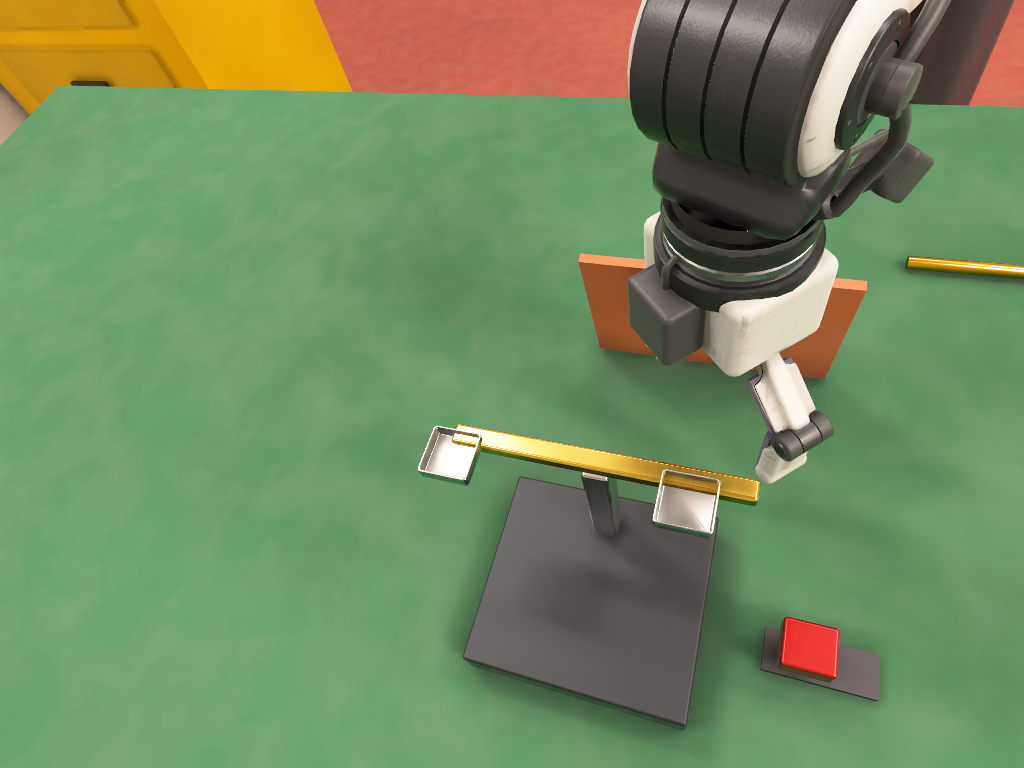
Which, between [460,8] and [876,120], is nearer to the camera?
[876,120]

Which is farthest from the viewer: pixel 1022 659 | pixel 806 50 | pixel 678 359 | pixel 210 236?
pixel 210 236

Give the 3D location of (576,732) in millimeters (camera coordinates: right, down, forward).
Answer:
(37, 200, 383)

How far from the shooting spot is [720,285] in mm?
269

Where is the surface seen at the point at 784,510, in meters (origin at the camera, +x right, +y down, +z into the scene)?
(0.174, 0.081, 0.429)

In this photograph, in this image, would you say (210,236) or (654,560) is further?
(210,236)

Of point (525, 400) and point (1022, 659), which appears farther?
point (525, 400)

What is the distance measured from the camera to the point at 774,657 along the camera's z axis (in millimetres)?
381

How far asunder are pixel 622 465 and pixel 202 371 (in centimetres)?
41.4

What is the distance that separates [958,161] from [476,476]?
0.474 meters

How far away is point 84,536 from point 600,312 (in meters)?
0.429

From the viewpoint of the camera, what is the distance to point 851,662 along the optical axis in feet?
1.224

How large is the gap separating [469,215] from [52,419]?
1.355 ft

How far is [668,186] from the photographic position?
0.260m

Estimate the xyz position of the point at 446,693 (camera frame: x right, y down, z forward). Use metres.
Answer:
(-0.040, 0.188, 0.408)

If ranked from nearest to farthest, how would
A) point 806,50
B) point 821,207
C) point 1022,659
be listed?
point 806,50 < point 821,207 < point 1022,659

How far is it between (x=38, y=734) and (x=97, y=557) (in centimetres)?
11.9

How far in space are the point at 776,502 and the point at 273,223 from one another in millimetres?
535

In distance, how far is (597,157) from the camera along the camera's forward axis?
64.0 centimetres

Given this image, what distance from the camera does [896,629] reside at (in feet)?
1.250

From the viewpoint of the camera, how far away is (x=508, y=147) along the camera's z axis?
672 millimetres

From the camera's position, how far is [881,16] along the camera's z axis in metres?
0.182

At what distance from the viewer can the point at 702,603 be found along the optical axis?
1.261ft
